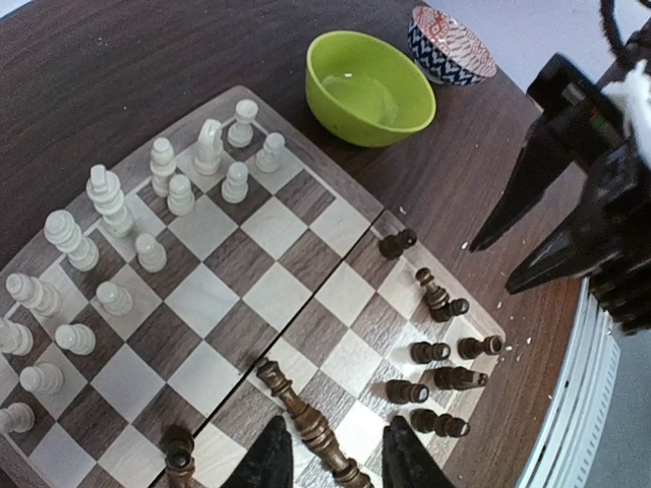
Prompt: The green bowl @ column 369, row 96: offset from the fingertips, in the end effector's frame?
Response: right by 2.8 centimetres / up by 9.8 centimetres / forward by 25.8 centimetres

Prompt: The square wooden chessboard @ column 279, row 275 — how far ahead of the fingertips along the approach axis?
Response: 10.9 centimetres

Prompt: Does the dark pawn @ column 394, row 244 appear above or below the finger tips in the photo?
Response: above

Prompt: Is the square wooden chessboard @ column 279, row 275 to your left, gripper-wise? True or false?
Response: true

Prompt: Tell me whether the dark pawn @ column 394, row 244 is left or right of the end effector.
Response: right

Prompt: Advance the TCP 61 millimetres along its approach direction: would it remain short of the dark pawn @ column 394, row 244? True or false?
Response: true

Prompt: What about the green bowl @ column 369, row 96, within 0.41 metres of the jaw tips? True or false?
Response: true

